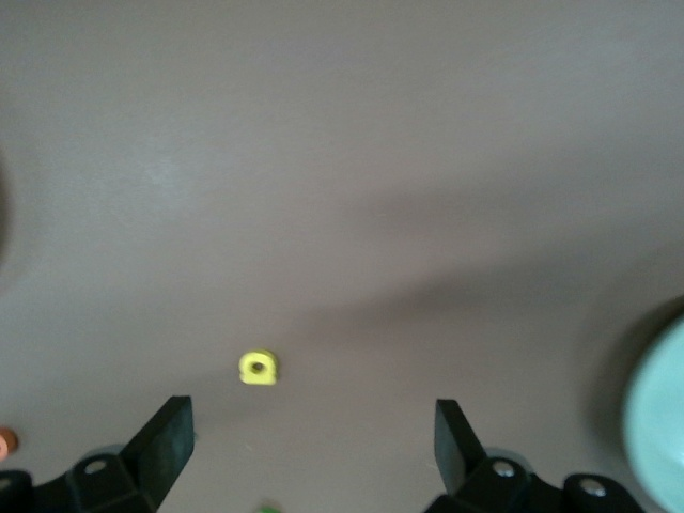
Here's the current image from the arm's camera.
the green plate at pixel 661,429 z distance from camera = 30.9 cm
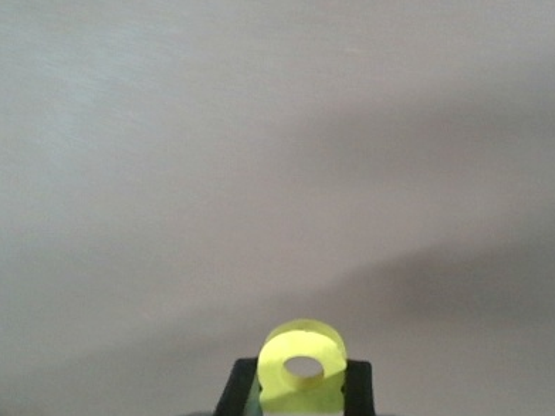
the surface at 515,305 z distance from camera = 23.1 cm
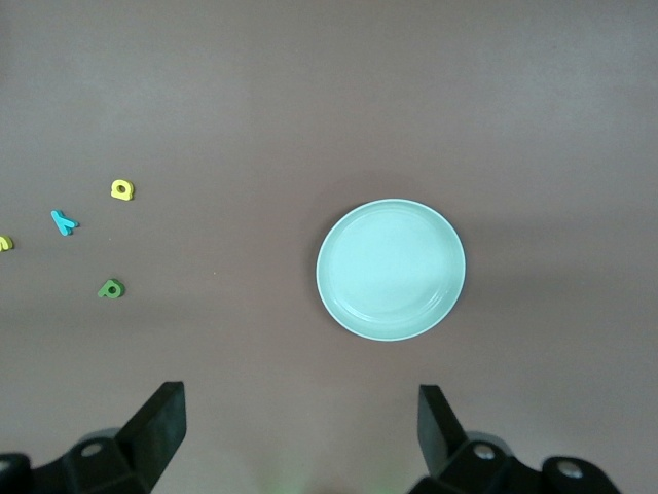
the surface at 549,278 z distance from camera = 55.3 cm
